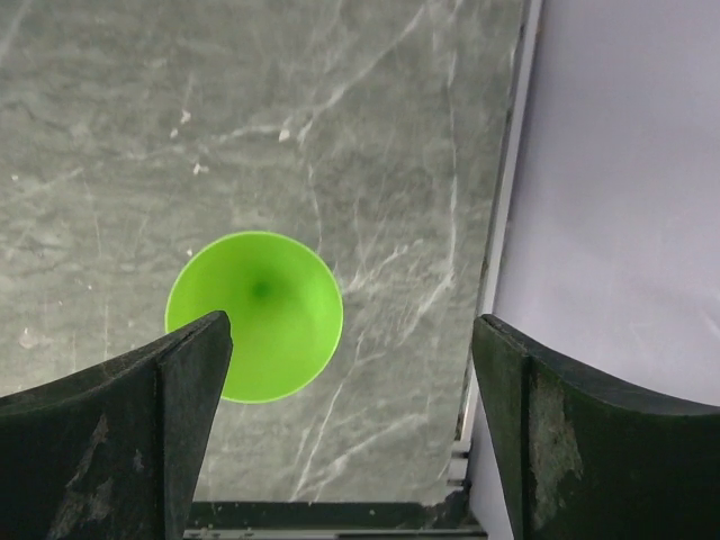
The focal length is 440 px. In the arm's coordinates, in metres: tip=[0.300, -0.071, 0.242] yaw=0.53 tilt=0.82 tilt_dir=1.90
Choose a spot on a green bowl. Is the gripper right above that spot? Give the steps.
Green bowl: pixel (253, 315)
Going straight down, the gripper lands at: (331, 288)
Offset right in the image ≈ -0.042 m
Offset up in the image ≈ -0.029 m
Image right, in the arm's axes = (cos(yaw), sin(yaw)) = (cos(0.53), sin(0.53)) = (0.863, 0.506)
Image up, in the arm's axes = (-sin(yaw), cos(yaw)) = (-0.506, 0.863)
Move = offset right * image right + offset up * image up = -0.042 * (0.863, 0.506) + (-0.029) * (-0.506, 0.863) = (-0.022, -0.046) m
Goal = tip + move = (0.300, -0.071) + (-0.022, -0.046) = (0.278, -0.117) m
Distance to move = sqrt((-0.022)^2 + (-0.046)^2) = 0.051 m
Lined up (within 0.02 m)? 0.051 >= 0.02, so no
